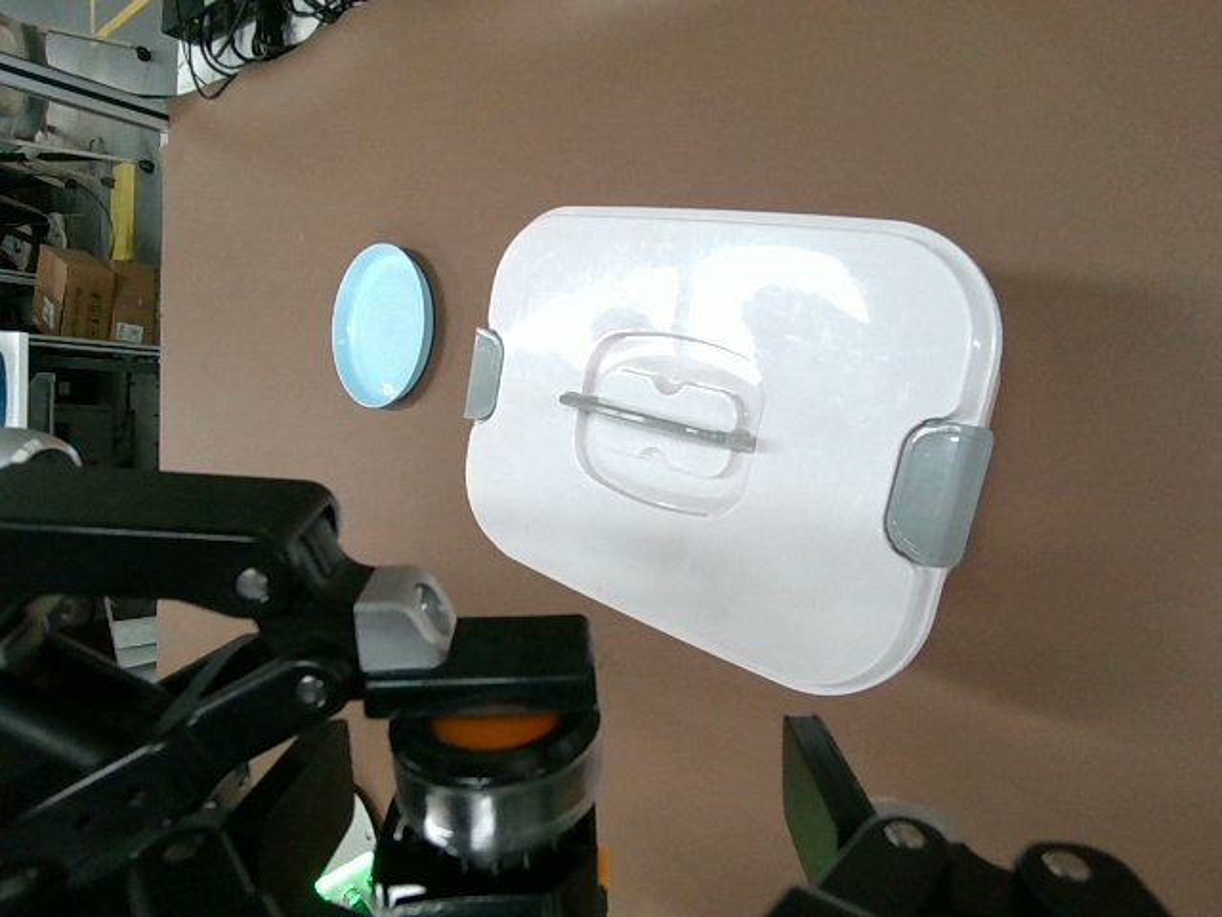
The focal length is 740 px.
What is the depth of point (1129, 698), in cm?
41.1
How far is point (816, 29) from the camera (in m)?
0.52
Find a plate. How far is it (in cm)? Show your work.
Location: (384, 300)
Edge pixels: (382, 243), (382, 405)
Size in pixels = 405 − 243 = 162 px
Real size ≈ 18.2 cm
Depth = focal length × real size / size in pixels = 740 × 18.2 / 162 = 83.1 cm
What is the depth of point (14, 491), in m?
0.19
